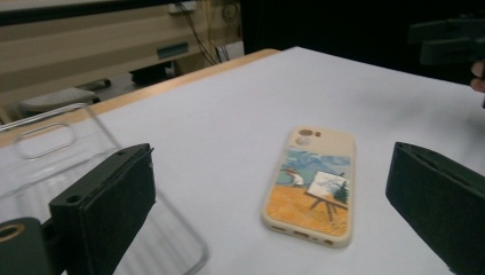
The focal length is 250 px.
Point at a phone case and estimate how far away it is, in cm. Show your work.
Position in the image: (307, 210)
Edges: (276, 172), (353, 194)
Span in pixels = sqrt((353 - 276)^2 + (194 - 172)^2) = 80 px
Actual span: about 7.9 cm
Distance = focal length * actual span / span in pixels = 250 * 7.9 / 80 = 24.7 cm
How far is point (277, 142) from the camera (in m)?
0.336
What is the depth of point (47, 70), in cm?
117.5
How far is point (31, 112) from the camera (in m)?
1.569
